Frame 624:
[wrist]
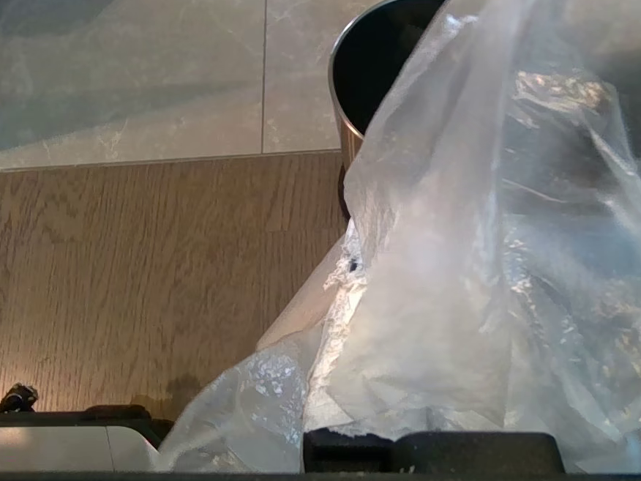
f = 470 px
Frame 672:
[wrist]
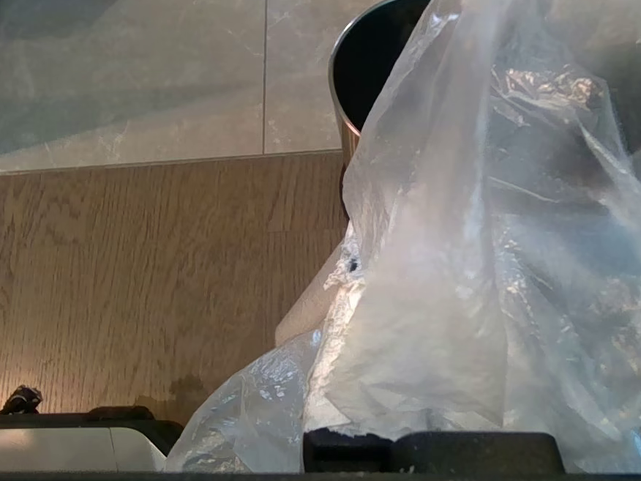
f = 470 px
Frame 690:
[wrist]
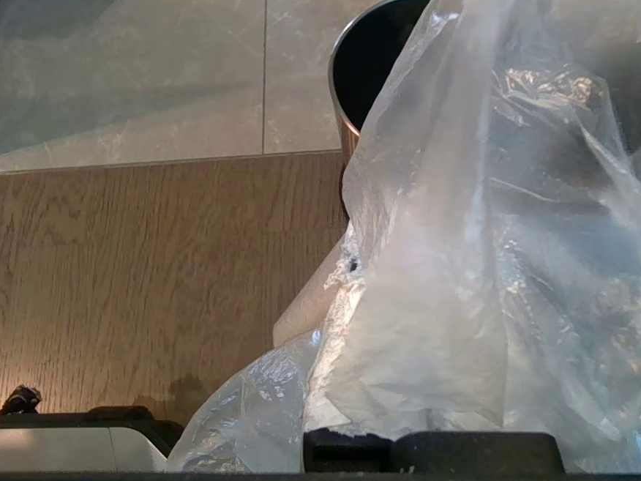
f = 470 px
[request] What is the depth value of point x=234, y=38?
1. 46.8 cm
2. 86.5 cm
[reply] 2.
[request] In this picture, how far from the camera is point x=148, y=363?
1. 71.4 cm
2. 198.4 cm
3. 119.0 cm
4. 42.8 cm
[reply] 1.
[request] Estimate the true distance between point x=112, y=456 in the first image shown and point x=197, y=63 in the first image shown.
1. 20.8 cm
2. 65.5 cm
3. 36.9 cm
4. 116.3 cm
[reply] 2.
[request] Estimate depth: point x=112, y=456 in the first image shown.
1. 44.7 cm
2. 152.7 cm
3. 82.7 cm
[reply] 1.
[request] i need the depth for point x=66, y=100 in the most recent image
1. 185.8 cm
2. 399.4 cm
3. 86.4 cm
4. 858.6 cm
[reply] 3.
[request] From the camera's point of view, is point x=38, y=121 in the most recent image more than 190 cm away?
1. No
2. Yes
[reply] 1.
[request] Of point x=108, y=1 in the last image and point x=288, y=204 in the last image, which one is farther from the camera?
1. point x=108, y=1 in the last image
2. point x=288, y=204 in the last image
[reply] 1.
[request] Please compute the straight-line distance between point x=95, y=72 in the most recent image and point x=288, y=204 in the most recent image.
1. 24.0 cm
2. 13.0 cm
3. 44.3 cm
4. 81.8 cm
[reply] 3.
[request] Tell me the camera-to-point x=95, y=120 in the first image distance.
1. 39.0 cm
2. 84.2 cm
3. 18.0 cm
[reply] 2.
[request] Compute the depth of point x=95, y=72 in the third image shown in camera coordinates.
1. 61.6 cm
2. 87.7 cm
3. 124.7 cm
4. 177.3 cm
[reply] 2.
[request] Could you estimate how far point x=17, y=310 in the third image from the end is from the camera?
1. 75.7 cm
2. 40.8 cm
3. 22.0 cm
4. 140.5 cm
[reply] 1.
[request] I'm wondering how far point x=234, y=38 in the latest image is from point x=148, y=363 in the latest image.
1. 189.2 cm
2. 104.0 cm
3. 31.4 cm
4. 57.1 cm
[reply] 4.
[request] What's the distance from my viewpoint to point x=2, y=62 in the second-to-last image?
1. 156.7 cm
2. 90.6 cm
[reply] 2.
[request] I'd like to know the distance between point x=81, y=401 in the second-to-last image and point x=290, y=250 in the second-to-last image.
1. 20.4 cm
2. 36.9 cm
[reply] 2.
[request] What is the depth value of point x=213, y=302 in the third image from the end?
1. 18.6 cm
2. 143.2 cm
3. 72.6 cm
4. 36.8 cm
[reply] 3.
